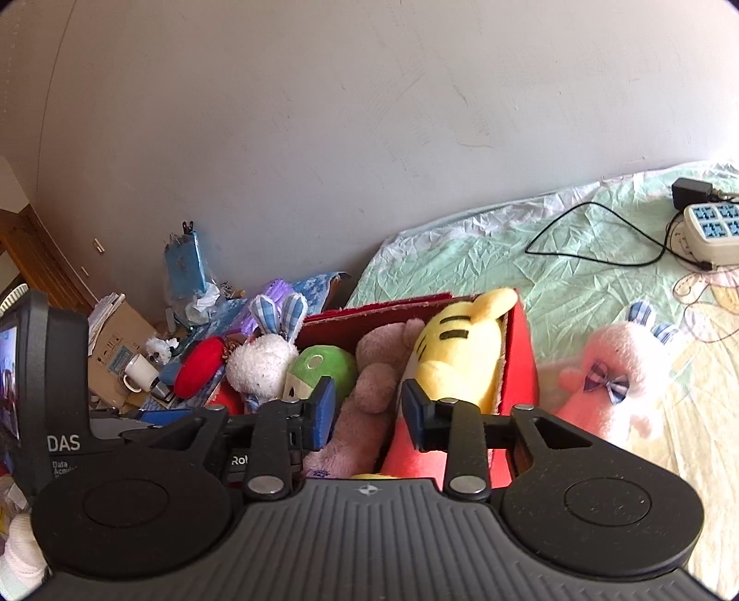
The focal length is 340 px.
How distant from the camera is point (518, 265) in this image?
461 millimetres

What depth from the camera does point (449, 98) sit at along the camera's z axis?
0.513 metres

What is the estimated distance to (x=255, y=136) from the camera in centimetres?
69.0

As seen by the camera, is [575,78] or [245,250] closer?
[575,78]

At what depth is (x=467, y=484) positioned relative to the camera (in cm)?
5.6

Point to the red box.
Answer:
(520, 365)

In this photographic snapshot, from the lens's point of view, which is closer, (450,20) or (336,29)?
(450,20)

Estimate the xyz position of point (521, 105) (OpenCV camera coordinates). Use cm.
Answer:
(25.4, -32.7, 47.2)

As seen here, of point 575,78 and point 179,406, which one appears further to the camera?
point 179,406

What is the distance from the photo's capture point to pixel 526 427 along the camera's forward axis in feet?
0.249

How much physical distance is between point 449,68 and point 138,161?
970 millimetres

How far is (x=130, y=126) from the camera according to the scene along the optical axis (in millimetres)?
778

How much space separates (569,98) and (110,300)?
5.006 feet

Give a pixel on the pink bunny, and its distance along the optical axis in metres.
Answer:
[614, 384], 0.210 metres

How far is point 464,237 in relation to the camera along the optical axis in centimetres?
58.9

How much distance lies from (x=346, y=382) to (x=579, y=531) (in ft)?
0.845

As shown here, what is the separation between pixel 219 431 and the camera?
0.078m

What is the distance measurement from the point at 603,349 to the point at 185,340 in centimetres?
108.9

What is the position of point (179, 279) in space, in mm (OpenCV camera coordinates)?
(-635, -69, 1026)
